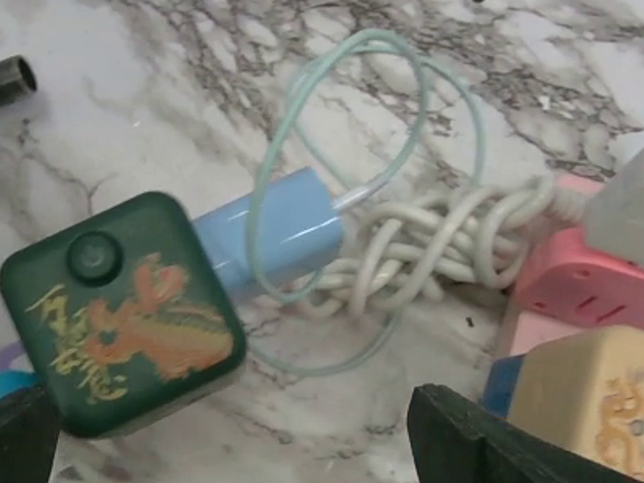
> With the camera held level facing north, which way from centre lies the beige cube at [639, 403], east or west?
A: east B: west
A
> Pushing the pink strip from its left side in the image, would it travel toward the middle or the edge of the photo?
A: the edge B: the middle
A
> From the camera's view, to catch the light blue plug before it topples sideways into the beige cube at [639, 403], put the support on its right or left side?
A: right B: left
A
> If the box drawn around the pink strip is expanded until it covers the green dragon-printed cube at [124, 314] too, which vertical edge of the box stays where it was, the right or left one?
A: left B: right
B
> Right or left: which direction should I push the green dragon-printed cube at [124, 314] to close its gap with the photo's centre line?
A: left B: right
B
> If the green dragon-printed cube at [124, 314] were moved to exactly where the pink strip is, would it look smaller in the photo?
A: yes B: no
A
